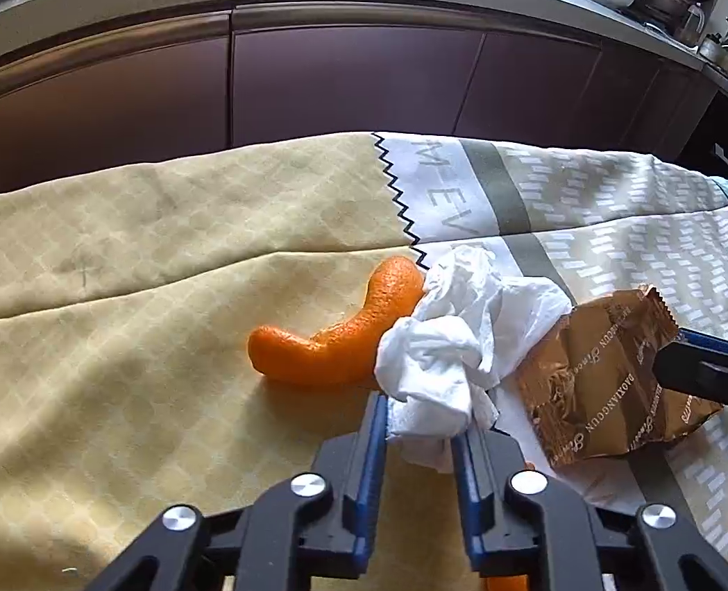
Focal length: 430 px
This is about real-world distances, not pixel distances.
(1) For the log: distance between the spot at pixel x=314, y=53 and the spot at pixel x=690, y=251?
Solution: 15.6 in
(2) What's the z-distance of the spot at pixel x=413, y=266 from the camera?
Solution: 6.4 in
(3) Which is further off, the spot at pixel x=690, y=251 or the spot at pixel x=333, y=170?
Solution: the spot at pixel x=690, y=251
